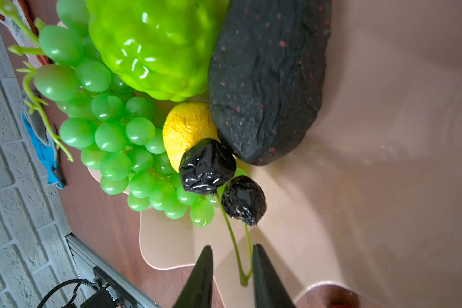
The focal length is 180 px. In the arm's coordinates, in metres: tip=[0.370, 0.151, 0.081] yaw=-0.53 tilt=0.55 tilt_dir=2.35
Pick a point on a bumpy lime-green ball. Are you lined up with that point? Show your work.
Bumpy lime-green ball: at (156, 45)
Going straight down, the gripper lands at: (262, 209)
Error right in the image ≈ -0.040 m
Error up in the image ≈ 0.096 m
Image right, in the arm's axes = (cos(yaw), sin(yaw)) = (cos(-0.53), sin(-0.53)) = (0.863, -0.506)
Image up, in the arm's axes = (-sin(yaw), cos(yaw)) = (0.506, 0.863)
Move = error right * image right + error up * image up = -0.040 * (0.863, -0.506) + 0.096 * (0.506, 0.863) = (0.014, 0.103) m
Target = tip + move = (0.370, 0.151) + (0.014, 0.103) = (0.384, 0.254) m
Length of the move = sqrt(0.014^2 + 0.103^2) = 0.104 m
Lined up (within 0.02 m)? 0.104 >= 0.02, so no
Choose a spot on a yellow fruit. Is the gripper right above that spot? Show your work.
Yellow fruit: at (189, 126)
Going straight down, the gripper lands at: (262, 209)
Error right in the image ≈ -0.042 m
Error up in the image ≈ 0.058 m
Image right, in the arm's axes = (cos(yaw), sin(yaw)) = (cos(-0.53), sin(-0.53)) = (0.863, -0.506)
Image up, in the arm's axes = (-sin(yaw), cos(yaw)) = (0.506, 0.863)
Move = error right * image right + error up * image up = -0.042 * (0.863, -0.506) + 0.058 * (0.506, 0.863) = (-0.007, 0.071) m
Target = tip + move = (0.370, 0.151) + (-0.007, 0.071) = (0.363, 0.222) m
Length of the move = sqrt((-0.007)^2 + 0.071^2) = 0.071 m
Lined up (within 0.02 m)? 0.071 >= 0.02, so no
